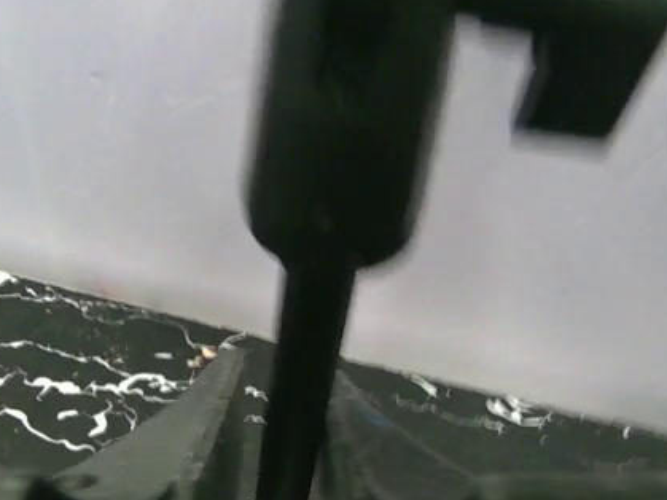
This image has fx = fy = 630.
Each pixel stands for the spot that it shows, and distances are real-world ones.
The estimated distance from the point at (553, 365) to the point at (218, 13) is 12in.
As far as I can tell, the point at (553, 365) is 16in from the camera.
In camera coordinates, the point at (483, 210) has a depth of 14in.
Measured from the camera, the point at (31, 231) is 17in away.
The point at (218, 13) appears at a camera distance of 13in.
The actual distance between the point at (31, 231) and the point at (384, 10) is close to 17in.
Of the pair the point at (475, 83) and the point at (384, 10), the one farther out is the point at (475, 83).
